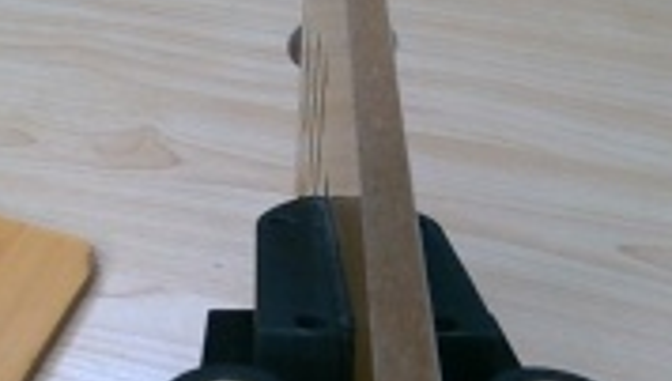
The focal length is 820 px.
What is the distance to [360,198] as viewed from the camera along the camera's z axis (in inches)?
3.38

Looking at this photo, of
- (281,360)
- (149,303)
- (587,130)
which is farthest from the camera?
(587,130)

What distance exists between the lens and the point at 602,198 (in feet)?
1.032

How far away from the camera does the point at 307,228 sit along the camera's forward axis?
117mm

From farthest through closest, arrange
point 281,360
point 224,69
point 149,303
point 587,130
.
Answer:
point 224,69 > point 587,130 > point 149,303 > point 281,360

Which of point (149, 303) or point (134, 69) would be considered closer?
point (149, 303)

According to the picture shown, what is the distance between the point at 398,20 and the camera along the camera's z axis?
1.285ft

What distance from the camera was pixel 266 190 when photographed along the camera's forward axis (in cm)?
32.3

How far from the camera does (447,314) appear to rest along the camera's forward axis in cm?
8.8

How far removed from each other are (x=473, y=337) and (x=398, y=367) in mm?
15

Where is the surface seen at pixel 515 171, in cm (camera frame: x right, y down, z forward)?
(6.9, -0.7, 32.6)

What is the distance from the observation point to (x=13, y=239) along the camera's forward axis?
0.300 meters

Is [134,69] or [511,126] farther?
[134,69]

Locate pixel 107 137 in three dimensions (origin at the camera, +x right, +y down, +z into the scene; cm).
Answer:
(-9.8, -2.2, 34.7)

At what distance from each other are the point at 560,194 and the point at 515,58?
80mm

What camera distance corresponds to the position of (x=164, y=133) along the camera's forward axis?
348 mm

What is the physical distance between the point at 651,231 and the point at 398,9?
0.529 ft

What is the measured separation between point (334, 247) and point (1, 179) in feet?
0.876

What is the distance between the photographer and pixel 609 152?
1.083 ft

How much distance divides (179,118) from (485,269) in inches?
5.77

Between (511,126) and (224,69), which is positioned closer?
(511,126)

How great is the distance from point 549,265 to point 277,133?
0.122 metres

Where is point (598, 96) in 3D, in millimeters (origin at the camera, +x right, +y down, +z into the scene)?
(108, -39, 352)
